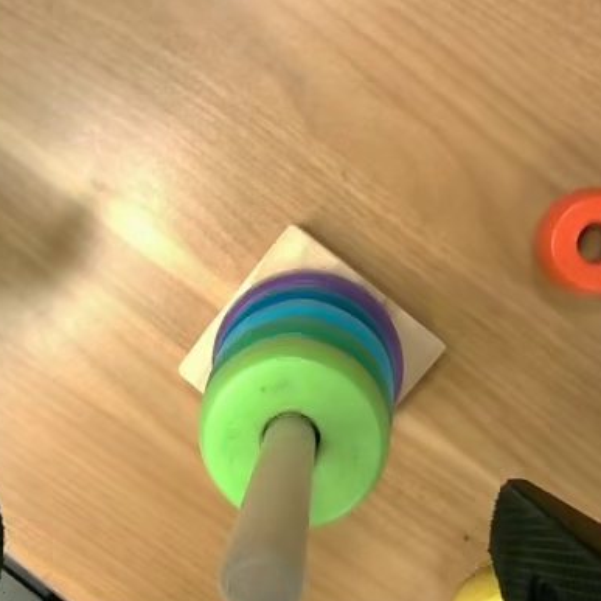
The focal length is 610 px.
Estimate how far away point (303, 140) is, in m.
0.268
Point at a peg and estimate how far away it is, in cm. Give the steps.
Location: (289, 503)
Opposite edges: (239, 512), (308, 522)
Size in the image = sqrt((308 - 239)^2 + (522 - 512)^2) = 70 px
True size ≈ 1.4 cm
Distance from the camera = focal length * true size / size in the image = 610 * 1.4 / 70 = 12.2 cm
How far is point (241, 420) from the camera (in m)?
0.166
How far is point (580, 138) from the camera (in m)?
0.252
